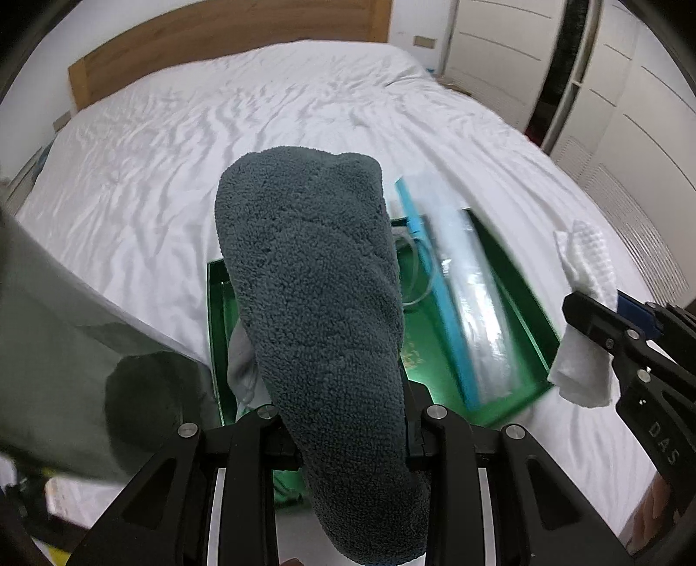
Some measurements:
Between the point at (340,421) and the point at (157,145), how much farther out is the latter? It's 35.8 centimeters deeper.
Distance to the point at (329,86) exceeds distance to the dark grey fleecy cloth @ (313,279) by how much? It's 56.0 centimeters deeper.
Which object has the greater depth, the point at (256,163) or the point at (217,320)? The point at (217,320) lies farther out.
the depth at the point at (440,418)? The point at (440,418) sits about 7.5 centimeters away.
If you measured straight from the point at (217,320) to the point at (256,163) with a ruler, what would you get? Roughly 17.8 centimeters.
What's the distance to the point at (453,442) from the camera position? Roughly 6.4 centimeters from the viewpoint.
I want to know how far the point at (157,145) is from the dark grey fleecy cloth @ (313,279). Around 64.1 centimeters, point to point.
